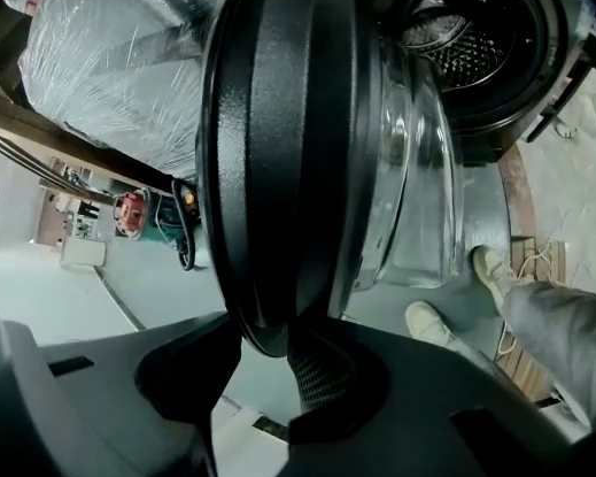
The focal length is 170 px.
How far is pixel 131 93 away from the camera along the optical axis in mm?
236

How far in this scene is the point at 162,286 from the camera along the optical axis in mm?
1051

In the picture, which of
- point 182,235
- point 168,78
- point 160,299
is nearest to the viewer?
point 168,78

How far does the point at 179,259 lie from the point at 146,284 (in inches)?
24.95

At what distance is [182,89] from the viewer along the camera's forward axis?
0.291m

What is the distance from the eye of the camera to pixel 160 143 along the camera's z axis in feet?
1.464

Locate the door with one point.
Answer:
[284,136]

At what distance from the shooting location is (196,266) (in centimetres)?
94.5

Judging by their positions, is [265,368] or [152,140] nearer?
[152,140]

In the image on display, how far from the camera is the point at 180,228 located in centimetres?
83.2

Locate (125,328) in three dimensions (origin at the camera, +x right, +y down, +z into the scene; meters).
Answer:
(-1.413, 0.815, 0.961)

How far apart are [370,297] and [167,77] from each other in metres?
0.944

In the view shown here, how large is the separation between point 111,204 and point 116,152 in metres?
2.149

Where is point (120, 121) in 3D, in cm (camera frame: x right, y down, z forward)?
(-54.9, -36.8, 29.9)

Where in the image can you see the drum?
(474,32)

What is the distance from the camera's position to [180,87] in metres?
0.286

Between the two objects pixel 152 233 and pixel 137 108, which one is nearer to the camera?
pixel 137 108

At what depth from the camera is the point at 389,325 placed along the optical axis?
60.2cm

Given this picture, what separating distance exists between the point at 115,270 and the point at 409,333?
2.867 metres
